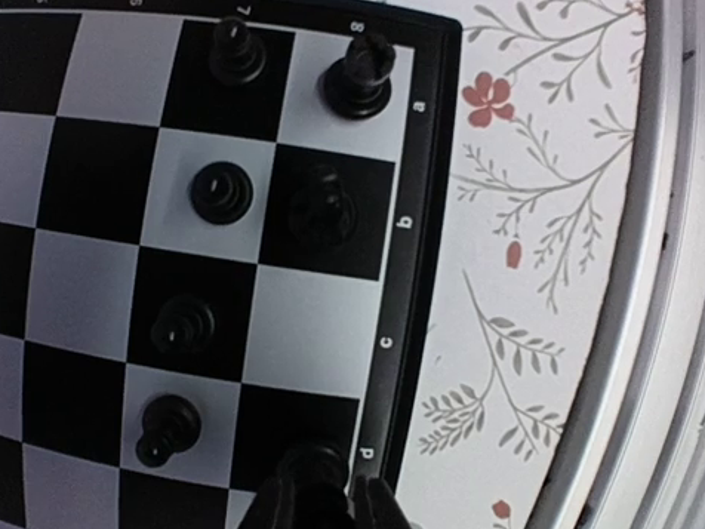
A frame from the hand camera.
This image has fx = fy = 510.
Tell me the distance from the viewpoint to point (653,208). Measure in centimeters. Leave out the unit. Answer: 15.8
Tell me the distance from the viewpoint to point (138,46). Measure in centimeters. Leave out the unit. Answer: 12.0
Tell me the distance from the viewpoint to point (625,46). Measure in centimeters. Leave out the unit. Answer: 15.6
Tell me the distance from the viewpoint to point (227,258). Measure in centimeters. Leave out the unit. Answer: 12.6
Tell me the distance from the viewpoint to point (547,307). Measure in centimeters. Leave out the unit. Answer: 15.5
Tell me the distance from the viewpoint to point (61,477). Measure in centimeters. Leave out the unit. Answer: 12.1
